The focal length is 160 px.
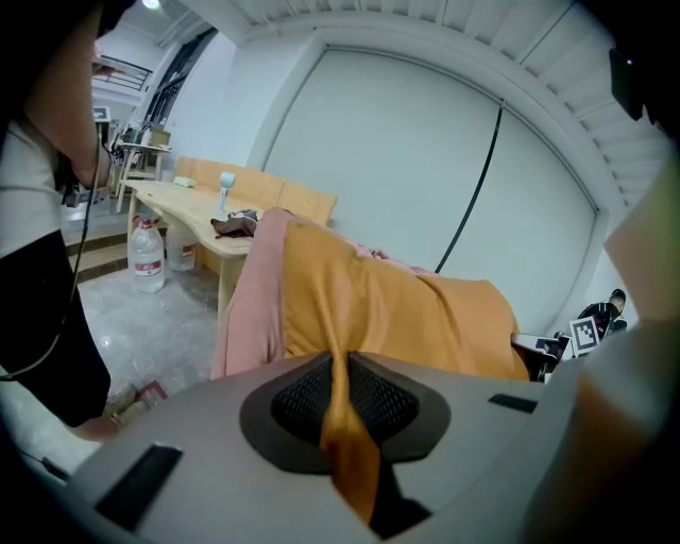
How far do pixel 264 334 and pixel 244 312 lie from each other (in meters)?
0.042

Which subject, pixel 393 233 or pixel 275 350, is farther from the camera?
pixel 393 233

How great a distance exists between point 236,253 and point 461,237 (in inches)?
54.44

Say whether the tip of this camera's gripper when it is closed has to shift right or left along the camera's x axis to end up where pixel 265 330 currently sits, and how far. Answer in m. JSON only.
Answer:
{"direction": "left", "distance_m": 0.116}

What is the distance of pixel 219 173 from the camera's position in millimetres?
1087

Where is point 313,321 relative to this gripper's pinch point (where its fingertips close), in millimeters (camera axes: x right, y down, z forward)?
(-27, -15, 12)

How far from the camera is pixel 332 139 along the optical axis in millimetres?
1057

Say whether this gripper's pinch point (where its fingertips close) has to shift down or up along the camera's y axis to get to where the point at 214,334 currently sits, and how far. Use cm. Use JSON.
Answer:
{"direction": "down", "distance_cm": 32.7}

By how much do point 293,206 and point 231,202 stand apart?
1.399ft

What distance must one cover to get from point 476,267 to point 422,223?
575 millimetres

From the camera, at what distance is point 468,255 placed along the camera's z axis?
3.417 ft

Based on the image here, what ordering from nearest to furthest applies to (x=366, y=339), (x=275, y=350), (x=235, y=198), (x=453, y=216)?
1. (x=366, y=339)
2. (x=275, y=350)
3. (x=453, y=216)
4. (x=235, y=198)

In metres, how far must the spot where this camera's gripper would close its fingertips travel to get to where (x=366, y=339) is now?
0.019

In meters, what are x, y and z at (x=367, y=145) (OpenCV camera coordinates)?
(0.219, -0.969, 1.016)

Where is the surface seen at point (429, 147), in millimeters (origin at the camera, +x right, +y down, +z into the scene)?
(680, -933, 912)

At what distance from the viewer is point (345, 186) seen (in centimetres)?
113.9

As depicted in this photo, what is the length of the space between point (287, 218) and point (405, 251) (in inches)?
41.27

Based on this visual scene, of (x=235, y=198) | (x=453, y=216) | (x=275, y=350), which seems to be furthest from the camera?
(x=235, y=198)

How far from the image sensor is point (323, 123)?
3.379 feet

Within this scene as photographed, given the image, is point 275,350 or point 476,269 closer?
point 275,350

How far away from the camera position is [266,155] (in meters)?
1.174

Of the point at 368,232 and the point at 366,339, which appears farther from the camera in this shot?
the point at 368,232

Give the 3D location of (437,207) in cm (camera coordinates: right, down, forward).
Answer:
(73.1, -47.8, 102.4)

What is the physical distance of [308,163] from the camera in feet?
3.770

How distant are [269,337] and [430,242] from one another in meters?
1.236

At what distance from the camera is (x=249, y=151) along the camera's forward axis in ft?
3.374

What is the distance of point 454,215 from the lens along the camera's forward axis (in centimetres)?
100.5
